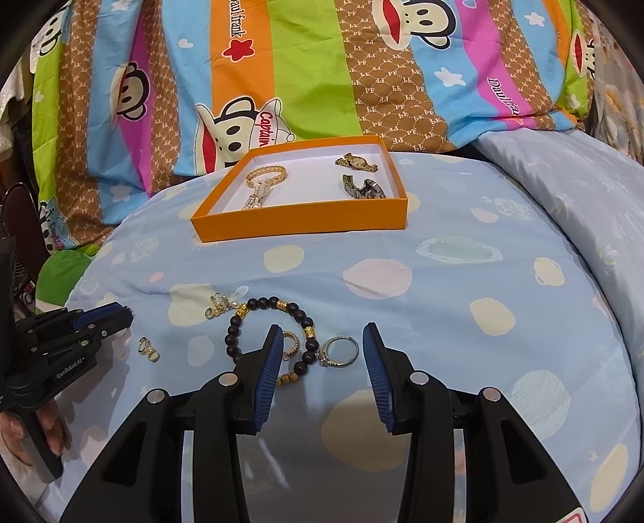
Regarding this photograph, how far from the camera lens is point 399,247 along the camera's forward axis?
0.194m

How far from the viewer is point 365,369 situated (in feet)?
0.428

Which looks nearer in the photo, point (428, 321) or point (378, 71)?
point (428, 321)

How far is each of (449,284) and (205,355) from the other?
0.580ft

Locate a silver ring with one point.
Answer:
(340,352)

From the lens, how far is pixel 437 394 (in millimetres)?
67

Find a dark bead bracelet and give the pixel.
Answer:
[270, 322]

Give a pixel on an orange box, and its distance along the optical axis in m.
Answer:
(298, 221), 0.215 m

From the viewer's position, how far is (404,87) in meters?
0.353

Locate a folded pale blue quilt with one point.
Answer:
[584,193]

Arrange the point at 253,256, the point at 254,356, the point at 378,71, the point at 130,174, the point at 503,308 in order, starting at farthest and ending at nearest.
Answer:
1. the point at 130,174
2. the point at 378,71
3. the point at 253,256
4. the point at 503,308
5. the point at 254,356

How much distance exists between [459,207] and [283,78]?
0.403 metres

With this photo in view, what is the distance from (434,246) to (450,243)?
15mm

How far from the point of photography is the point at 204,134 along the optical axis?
41.8 cm

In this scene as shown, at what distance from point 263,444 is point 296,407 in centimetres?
2.9

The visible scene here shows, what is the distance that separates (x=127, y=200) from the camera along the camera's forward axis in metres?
0.482

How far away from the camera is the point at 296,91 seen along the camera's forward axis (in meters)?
0.377

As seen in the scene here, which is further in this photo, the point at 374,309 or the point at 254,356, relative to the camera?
the point at 374,309

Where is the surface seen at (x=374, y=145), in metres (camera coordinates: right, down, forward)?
(0.078, -0.191, 0.342)

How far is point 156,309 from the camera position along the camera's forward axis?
18.7cm

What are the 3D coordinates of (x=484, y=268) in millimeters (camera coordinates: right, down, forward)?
(125, -2, 164)
